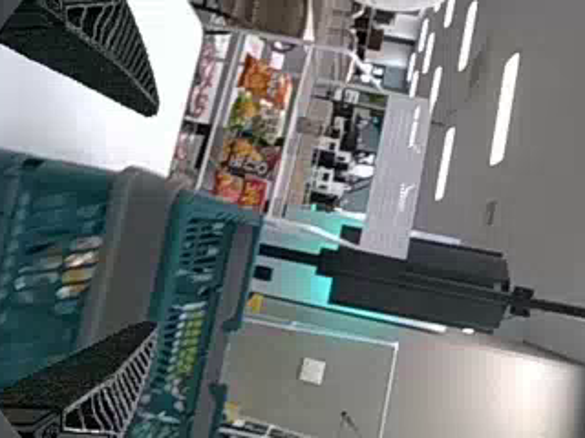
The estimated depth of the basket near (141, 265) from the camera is 0.31 metres.
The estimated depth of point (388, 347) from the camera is 2.22 metres.
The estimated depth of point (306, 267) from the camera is 2.36 metres.
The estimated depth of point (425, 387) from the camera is 2.17 metres.
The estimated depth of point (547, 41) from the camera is 3.57 metres.
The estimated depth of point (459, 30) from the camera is 6.58 metres.
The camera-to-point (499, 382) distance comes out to 2.13 metres.
